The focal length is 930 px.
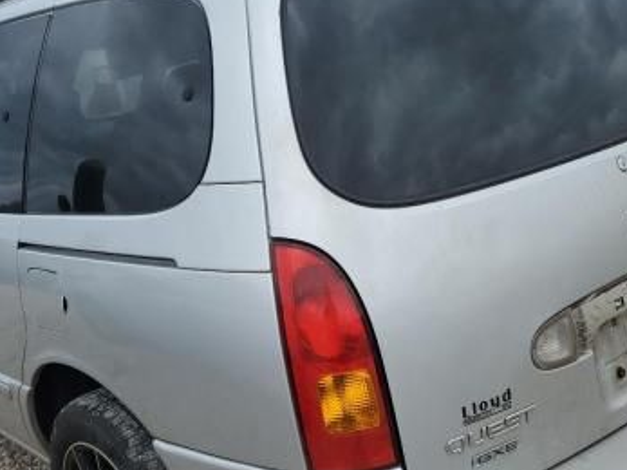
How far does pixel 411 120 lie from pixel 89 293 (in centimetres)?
92

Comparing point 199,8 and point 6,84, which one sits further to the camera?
point 6,84

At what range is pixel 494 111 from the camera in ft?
6.88

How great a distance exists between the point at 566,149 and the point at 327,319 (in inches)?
28.7

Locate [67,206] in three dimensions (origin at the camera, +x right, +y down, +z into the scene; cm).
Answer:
(-66, -8, 248)

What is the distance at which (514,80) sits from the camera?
2151mm

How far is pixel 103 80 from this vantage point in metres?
2.47

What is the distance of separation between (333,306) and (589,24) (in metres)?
1.06

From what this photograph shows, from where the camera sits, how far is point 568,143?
217 centimetres

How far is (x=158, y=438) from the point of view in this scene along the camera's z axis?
224 centimetres

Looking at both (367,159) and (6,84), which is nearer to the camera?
(367,159)

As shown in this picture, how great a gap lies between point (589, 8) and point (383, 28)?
2.13 feet

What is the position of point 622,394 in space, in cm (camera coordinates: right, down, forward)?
(73, 38, 221)

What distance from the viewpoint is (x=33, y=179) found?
2.64 metres

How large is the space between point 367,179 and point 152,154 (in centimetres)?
58

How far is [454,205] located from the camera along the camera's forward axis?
6.39 feet

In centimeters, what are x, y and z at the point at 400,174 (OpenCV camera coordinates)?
(18, -13, 195)

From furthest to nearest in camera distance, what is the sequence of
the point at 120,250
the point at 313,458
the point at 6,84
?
the point at 6,84 → the point at 120,250 → the point at 313,458

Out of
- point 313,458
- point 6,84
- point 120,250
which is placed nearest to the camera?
point 313,458

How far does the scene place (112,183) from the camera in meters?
2.33

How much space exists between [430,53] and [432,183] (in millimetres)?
308

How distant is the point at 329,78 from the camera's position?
6.53 ft
